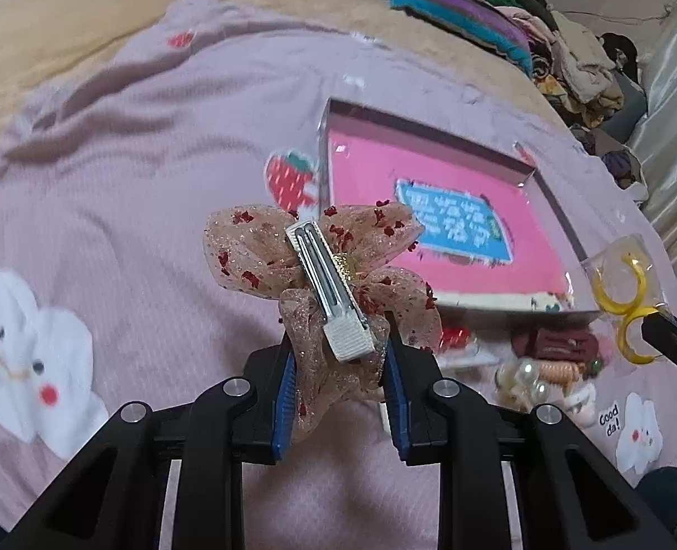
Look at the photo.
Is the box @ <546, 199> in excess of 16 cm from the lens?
Yes.

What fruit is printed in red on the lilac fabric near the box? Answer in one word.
Strawberry

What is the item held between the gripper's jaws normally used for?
Holding or decorating hair

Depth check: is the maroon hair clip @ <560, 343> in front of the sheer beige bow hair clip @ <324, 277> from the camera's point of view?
No.

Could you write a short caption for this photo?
A gripper holds a sheer, glittery bow hair clip above a bed with an open pink-lined box on it.

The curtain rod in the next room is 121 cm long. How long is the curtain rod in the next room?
The curtain rod in the next room is 121 cm long.

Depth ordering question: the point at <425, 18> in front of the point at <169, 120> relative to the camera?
No.

